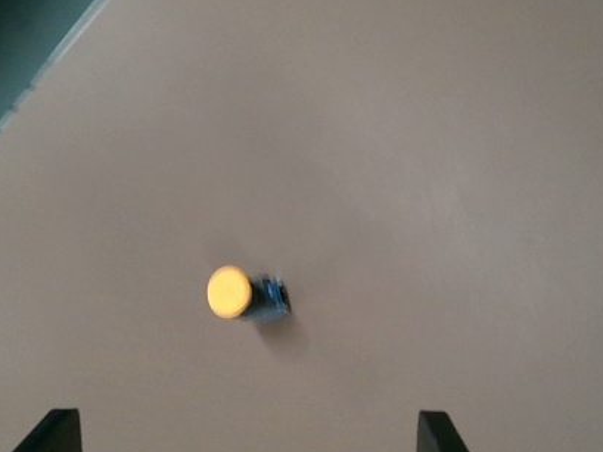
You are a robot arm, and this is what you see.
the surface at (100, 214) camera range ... 640 mm
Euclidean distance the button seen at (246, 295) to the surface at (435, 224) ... 165 mm
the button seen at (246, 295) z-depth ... 444 mm
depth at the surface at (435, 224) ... 473 mm
